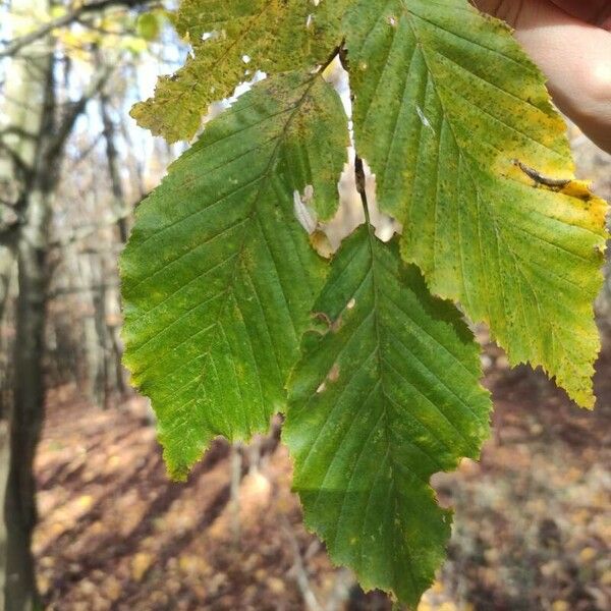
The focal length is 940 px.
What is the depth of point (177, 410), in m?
1.517
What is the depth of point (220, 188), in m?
1.503
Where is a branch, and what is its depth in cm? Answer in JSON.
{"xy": [75, 115], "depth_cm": 453.3}
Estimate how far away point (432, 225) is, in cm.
148.2
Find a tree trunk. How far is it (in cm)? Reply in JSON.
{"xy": [25, 409], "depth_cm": 469.5}
